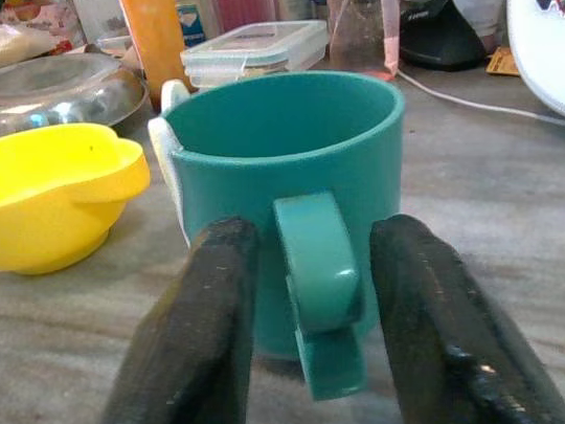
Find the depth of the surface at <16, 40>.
About 65cm.
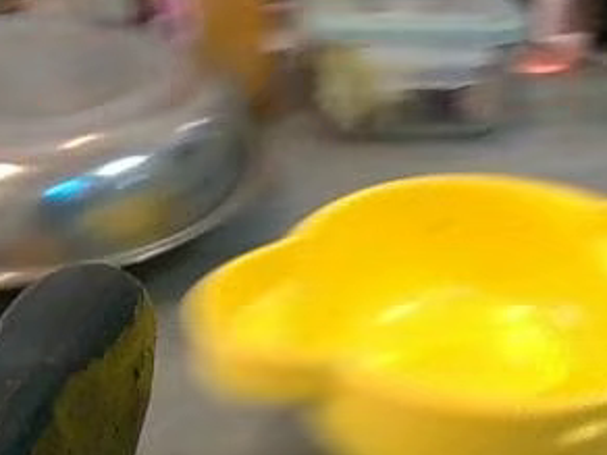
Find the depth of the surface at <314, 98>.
About 42cm.
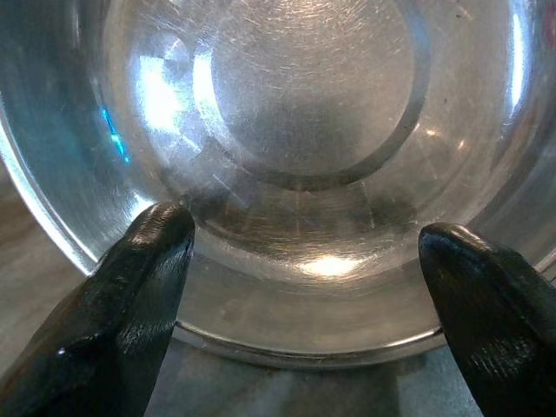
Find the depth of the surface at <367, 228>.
About 12cm.
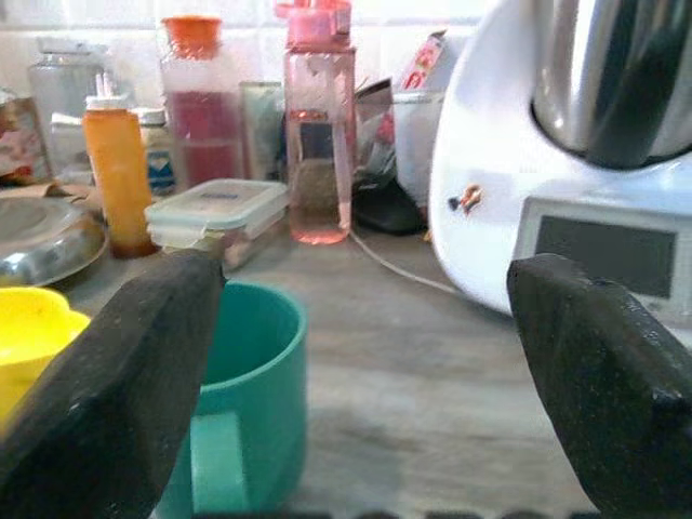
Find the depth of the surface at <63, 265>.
About 39cm.
